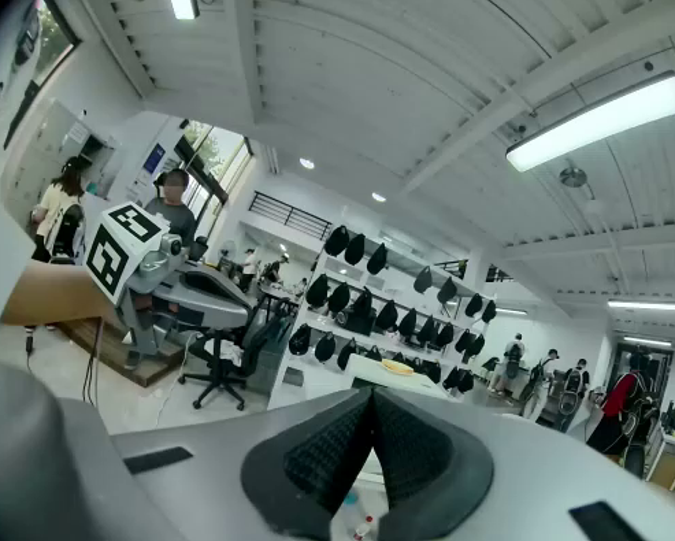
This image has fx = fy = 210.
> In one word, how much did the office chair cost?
Unknown
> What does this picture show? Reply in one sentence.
A wide-angle view of a bright white indoor workspace with people standing around, shelves holding rows of dark objects, an office chair, and black gripper fingers in the foreground.
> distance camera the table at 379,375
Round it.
The camera is 0.8 metres from the table at 379,375.
